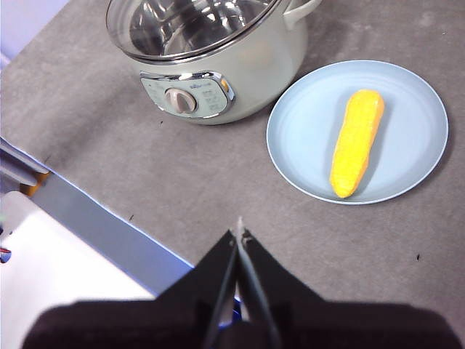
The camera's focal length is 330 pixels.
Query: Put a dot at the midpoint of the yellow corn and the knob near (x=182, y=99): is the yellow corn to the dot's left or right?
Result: right
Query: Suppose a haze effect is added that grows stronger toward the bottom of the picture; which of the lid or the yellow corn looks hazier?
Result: the yellow corn
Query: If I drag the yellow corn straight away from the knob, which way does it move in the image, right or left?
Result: right
